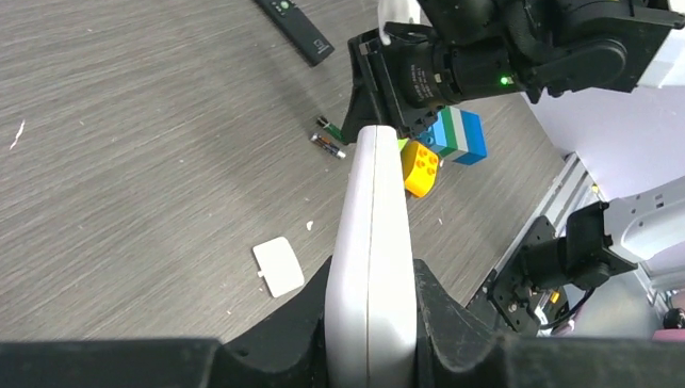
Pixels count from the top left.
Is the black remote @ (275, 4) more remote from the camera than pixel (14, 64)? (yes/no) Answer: Yes.
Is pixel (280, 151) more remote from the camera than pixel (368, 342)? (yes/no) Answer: Yes.
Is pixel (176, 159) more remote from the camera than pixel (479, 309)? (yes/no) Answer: No.
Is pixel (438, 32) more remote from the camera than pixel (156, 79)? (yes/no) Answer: No.
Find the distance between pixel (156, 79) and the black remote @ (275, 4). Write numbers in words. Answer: Seventeen centimetres.
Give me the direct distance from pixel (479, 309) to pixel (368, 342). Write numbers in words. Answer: Fifty centimetres.
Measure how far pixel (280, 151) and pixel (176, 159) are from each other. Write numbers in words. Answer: Ten centimetres.
